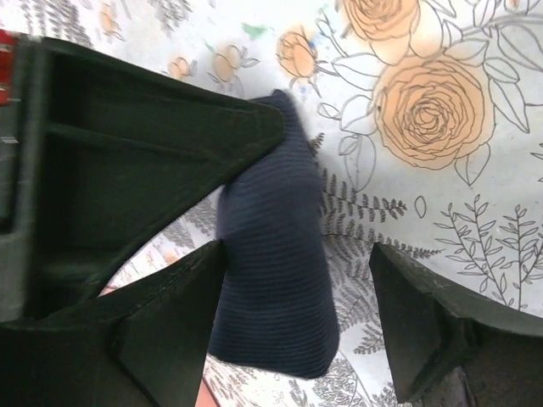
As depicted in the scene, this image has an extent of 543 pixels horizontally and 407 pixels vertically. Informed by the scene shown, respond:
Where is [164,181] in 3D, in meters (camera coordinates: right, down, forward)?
(-0.035, -0.007, 0.125)

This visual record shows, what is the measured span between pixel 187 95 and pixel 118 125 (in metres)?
0.024

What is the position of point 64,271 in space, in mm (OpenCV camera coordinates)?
(-58, 19, 107)

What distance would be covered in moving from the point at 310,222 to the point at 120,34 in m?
0.161

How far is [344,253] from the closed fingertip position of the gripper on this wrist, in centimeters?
3.6

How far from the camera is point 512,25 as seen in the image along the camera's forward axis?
0.095m

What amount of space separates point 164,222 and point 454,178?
0.329 feet

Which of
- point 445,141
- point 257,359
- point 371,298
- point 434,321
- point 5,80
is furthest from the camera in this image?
point 371,298

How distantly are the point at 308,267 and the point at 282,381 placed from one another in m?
0.171

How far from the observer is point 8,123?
9.7 cm

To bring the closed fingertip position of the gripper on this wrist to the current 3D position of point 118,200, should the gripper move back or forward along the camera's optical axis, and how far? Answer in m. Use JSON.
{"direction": "back", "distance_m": 0.030}

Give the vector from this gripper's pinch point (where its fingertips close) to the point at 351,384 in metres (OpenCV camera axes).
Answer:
(0.038, 0.090, 0.068)

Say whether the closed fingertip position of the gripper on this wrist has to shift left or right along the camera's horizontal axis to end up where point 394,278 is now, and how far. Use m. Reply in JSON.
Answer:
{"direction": "right", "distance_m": 0.028}

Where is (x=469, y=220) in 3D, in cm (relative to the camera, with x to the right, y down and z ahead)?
(7.2, 0.6, 12.6)

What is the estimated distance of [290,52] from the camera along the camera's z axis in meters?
0.147

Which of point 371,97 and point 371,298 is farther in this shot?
point 371,298

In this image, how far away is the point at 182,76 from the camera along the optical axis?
19.6cm

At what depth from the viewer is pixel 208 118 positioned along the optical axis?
131 mm

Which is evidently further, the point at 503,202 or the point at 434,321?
the point at 503,202

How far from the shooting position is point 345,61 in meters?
0.133

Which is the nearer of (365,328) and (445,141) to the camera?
(445,141)

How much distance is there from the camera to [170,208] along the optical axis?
12.4cm

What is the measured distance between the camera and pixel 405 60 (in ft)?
0.388

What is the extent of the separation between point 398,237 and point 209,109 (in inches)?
3.59

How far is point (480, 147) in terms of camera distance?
0.114 metres

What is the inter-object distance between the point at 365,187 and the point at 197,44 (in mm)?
106

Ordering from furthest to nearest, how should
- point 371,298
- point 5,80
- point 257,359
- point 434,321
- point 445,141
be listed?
point 371,298
point 257,359
point 445,141
point 5,80
point 434,321
